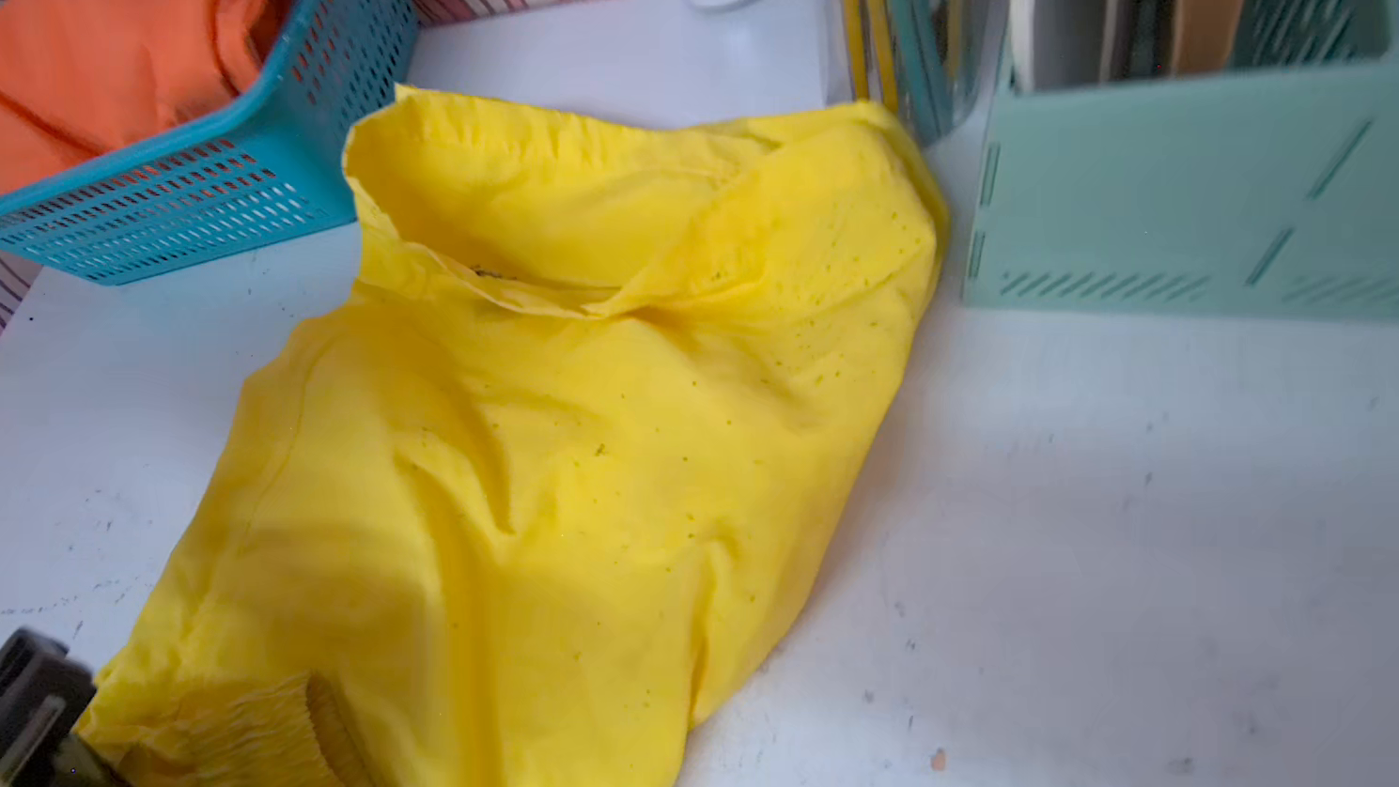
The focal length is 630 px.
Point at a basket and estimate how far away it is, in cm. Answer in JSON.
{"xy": [233, 183], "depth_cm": 40.0}
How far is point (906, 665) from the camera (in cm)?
22.0
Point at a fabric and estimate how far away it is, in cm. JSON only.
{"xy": [503, 547], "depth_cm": 27.6}
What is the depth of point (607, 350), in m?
0.289
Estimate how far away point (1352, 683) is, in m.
0.178
